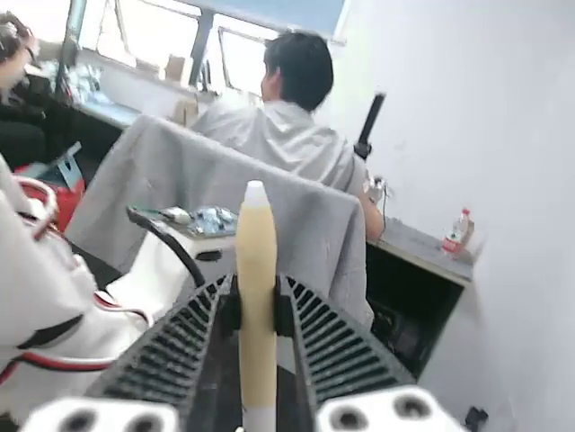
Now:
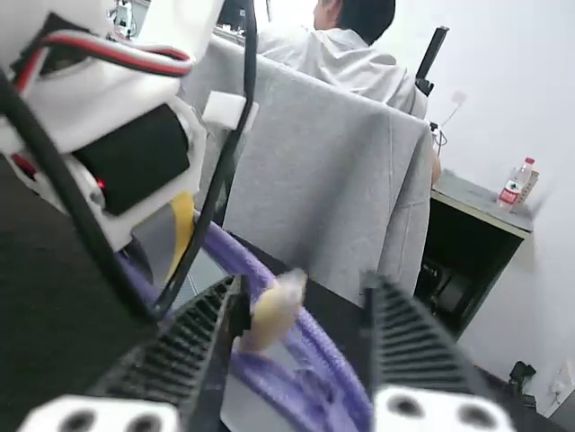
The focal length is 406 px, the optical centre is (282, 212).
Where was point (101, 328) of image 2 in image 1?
hidden
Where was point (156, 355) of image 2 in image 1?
on the gripper
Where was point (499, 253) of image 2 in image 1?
[445, 299]
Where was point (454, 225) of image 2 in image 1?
[402, 274]
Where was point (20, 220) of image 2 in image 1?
out of view
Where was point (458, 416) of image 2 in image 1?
on the gripper
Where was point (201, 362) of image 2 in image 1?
on the gripper
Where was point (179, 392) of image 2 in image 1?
on the gripper
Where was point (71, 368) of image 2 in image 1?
out of view
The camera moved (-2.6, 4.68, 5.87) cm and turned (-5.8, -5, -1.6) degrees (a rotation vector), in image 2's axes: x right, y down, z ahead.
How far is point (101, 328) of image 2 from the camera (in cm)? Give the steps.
In image 1: hidden, so can't triangulate
Depth by eye ≈ 32.5 cm
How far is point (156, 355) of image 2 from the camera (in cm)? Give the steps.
In image 1: it moves with the camera, so can't triangulate
Depth by eye ≈ 8.9 cm
